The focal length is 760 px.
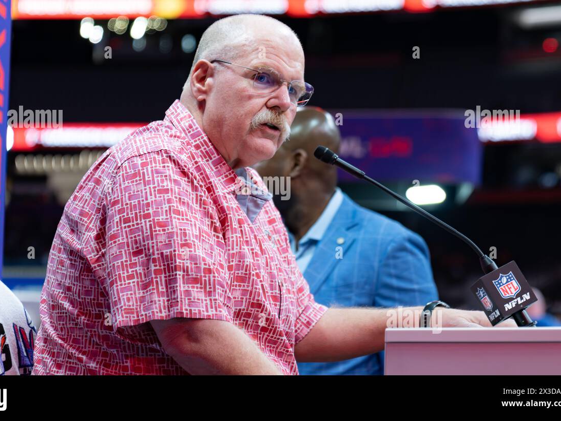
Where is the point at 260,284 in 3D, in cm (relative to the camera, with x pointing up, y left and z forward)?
(-18, 5, 182)

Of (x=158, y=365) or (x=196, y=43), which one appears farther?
(x=196, y=43)

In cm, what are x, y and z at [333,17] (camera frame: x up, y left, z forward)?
(308, -85, 1208)

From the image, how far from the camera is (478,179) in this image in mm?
6900

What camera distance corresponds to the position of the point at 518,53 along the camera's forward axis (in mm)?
11809

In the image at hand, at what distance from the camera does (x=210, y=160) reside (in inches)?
74.7

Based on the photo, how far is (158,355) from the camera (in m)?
1.72

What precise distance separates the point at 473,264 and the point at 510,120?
8.92 ft

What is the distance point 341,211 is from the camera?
3.49 meters

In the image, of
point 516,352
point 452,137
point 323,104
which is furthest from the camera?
point 323,104

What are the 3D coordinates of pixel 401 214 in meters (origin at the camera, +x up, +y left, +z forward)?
(-0.06, -1.78, 11.16)

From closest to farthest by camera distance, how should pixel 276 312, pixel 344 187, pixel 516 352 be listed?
1. pixel 516 352
2. pixel 276 312
3. pixel 344 187

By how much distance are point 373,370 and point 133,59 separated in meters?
9.50

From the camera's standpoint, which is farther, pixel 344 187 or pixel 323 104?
pixel 323 104

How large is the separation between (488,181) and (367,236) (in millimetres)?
10093

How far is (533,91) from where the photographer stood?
11822 mm

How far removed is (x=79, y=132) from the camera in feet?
36.7

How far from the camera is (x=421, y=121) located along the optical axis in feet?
21.6

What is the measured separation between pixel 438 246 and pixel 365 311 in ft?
37.7

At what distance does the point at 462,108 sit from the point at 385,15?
6.17 feet

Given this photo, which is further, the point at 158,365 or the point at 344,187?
the point at 344,187

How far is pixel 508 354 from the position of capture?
58.2 inches

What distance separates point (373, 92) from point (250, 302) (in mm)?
10450
